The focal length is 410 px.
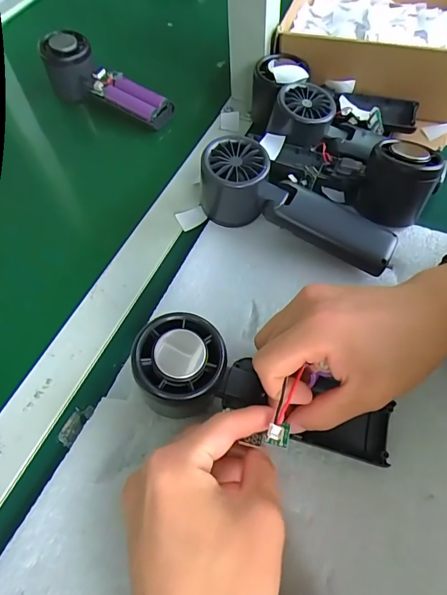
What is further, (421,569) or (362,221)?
(362,221)

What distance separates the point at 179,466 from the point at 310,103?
0.32 meters

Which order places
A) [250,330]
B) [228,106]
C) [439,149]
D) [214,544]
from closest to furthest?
[214,544] < [250,330] < [439,149] < [228,106]

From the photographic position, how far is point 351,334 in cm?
20.8

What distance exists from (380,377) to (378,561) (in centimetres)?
10.5

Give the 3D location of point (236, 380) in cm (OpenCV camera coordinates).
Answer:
(0.8, 5.2, 25.5)

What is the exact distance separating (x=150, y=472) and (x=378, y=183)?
274 mm

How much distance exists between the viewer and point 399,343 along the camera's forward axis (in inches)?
8.48

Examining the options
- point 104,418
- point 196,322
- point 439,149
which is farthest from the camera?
point 439,149

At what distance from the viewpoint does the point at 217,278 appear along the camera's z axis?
1.088 feet

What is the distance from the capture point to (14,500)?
258 millimetres

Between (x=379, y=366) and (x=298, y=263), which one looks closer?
(x=379, y=366)

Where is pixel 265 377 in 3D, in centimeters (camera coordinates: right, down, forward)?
(2.2, 4.3, 21.8)

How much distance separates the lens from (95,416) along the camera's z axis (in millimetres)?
276

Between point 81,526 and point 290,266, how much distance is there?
0.757ft

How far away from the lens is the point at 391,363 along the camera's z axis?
0.22m

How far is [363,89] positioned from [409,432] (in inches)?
13.10

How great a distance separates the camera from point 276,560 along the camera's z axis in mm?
166

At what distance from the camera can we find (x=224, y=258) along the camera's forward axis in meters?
0.34

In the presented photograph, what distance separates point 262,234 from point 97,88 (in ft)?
0.89

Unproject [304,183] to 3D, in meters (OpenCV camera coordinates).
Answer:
(0.067, -0.095, 0.338)

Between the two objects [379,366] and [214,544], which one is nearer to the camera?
[214,544]

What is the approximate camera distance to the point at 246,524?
169mm
